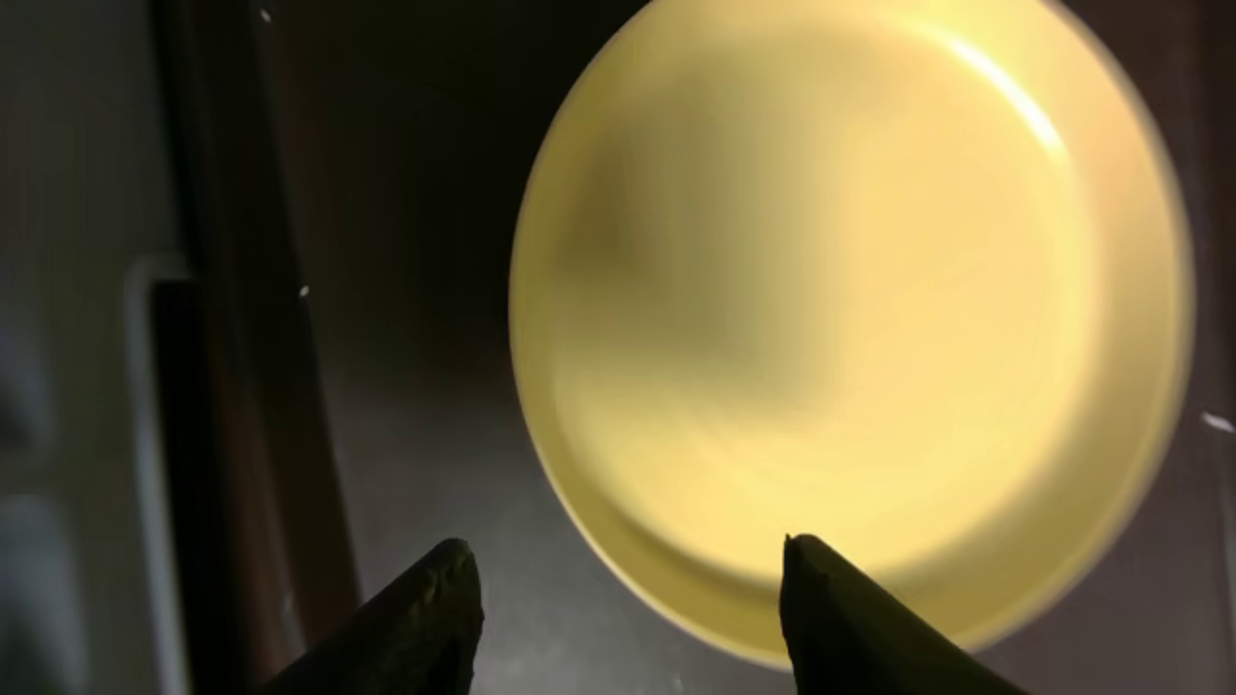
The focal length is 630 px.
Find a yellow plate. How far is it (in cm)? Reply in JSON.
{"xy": [852, 282], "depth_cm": 17.7}
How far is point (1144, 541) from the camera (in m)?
0.200
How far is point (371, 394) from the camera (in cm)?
15.5
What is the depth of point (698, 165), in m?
0.167
